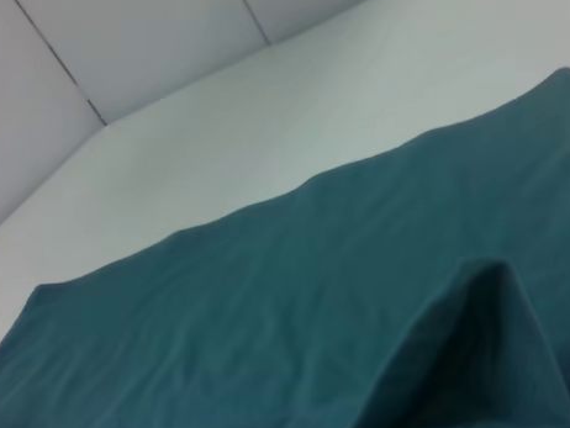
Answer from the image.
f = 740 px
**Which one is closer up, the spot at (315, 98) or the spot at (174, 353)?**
The spot at (174, 353).

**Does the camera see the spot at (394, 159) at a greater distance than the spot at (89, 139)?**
No.

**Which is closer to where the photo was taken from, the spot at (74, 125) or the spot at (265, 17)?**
The spot at (265, 17).

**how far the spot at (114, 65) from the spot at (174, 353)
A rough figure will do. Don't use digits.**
Nine hundred eight millimetres.

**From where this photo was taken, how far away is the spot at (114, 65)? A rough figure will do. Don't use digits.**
One thousand three hundred four millimetres.

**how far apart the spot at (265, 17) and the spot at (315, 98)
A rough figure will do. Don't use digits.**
Three hundred seventy-three millimetres.

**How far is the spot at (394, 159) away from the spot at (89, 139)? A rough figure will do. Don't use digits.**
Nine hundred thirteen millimetres.

